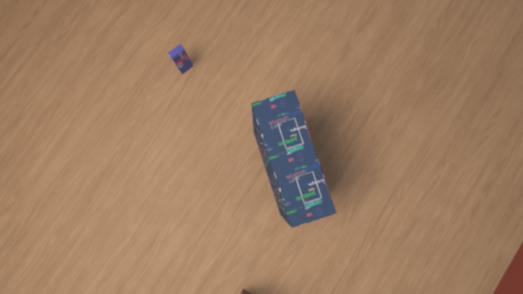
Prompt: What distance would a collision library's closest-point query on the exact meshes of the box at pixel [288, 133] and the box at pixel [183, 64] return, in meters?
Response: 0.16

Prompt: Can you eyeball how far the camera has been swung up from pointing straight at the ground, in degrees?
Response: 6

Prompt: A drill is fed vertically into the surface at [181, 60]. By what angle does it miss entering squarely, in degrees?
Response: 90

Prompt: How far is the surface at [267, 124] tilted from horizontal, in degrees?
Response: 0

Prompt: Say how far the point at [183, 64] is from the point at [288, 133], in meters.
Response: 0.29

